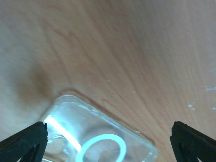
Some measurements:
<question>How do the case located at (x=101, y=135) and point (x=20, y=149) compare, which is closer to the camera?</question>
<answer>Point (x=20, y=149)</answer>
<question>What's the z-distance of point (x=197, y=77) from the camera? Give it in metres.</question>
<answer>0.169 metres</answer>
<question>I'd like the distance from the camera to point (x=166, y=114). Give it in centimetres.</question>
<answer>17.1 centimetres</answer>
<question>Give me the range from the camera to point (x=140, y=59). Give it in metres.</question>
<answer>0.135 metres</answer>
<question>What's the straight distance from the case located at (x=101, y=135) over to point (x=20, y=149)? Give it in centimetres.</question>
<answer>9.3 centimetres</answer>
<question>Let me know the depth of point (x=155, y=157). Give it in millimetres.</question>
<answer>190 millimetres</answer>
